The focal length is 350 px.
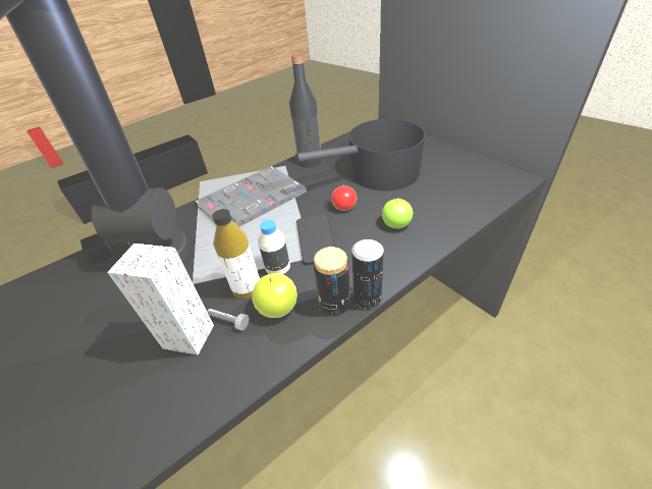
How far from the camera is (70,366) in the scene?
61.8 cm

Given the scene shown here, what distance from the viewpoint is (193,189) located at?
2.166m

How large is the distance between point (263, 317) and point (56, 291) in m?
0.474

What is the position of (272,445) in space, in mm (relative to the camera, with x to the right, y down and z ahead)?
(-161, 604, 1052)

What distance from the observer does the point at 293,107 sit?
37.34 inches

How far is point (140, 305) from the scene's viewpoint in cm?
53.8

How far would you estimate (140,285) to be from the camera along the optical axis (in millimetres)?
499

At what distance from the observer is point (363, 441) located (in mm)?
1041

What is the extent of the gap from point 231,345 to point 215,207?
42.5 centimetres

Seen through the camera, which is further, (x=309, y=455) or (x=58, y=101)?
(x=309, y=455)

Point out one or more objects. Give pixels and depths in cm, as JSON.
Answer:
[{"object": "pot", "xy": [380, 164], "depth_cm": 88.8}, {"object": "bottle", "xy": [273, 249], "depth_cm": 69.0}, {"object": "can", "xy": [367, 273], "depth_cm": 58.9}]

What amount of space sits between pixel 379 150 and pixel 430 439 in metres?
0.873

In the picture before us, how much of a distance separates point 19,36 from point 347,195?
0.629 m

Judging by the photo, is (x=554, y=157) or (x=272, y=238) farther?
(x=554, y=157)

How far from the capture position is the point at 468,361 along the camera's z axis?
1.201 meters

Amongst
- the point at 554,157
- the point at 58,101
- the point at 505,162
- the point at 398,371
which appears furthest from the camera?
the point at 398,371

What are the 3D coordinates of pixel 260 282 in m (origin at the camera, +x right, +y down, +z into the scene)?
(-0.118, 0.069, 0.632)

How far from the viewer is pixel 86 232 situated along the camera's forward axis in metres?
1.924
